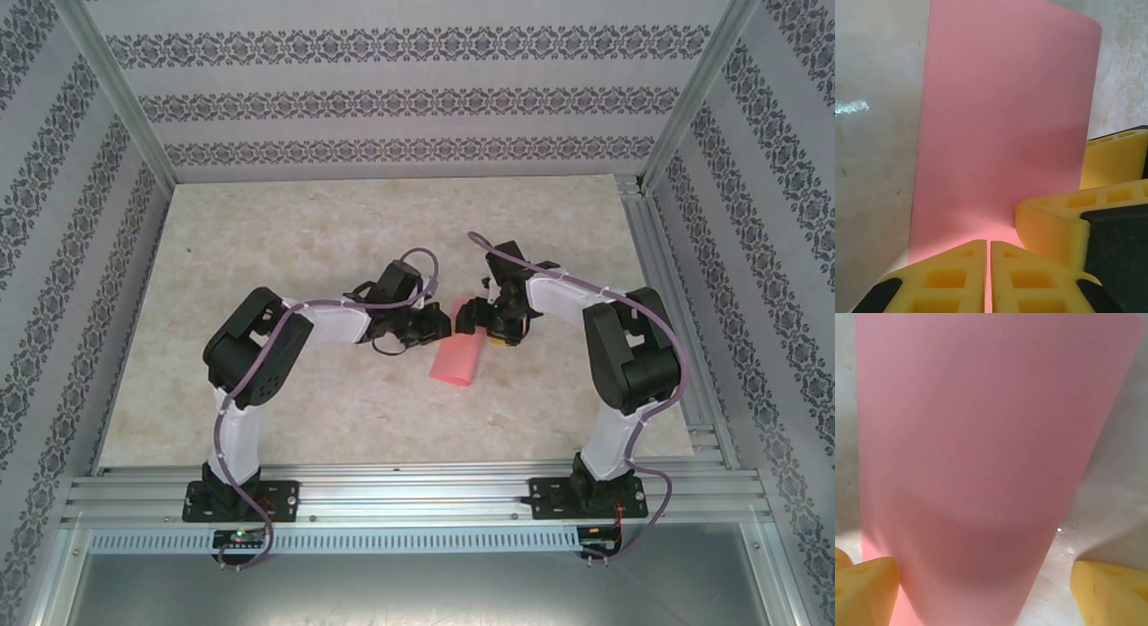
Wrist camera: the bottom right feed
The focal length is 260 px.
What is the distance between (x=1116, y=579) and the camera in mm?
72

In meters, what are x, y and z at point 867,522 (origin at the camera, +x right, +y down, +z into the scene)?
(-0.057, 0.025, 0.117)

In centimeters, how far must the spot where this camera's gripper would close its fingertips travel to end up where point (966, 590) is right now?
1.8

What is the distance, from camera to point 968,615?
0.108 metres

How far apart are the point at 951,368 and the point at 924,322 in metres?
0.015

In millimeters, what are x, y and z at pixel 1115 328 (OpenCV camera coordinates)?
(29, -33, 61)

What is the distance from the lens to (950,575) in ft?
0.335

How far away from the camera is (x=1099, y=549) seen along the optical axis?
84 mm

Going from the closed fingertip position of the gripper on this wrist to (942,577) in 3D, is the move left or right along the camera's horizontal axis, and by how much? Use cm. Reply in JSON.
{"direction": "left", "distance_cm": 1.9}

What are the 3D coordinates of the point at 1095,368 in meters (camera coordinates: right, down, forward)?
(0.026, -0.025, 0.064)

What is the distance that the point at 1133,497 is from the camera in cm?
7.4

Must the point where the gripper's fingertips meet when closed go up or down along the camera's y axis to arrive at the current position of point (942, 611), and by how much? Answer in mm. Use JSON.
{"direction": "down", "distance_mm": 26}

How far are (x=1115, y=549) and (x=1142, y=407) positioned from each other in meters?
0.045

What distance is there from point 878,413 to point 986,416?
4.2cm

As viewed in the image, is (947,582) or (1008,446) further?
(947,582)

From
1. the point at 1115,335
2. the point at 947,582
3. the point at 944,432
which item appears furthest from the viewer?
the point at 947,582

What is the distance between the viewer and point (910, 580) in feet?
0.364

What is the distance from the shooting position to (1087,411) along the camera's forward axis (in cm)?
6.9

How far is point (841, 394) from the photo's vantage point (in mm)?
96

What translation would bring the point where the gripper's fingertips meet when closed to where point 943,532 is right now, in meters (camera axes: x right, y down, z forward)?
(-0.017, -0.013, 0.003)

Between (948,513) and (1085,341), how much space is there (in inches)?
2.66

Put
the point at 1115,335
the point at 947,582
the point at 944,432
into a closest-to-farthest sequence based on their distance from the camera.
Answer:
the point at 1115,335 < the point at 944,432 < the point at 947,582

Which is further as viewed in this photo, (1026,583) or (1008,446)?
(1026,583)

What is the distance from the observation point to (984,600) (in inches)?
4.04

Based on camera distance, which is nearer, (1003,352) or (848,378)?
(1003,352)

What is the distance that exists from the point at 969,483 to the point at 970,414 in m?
0.022
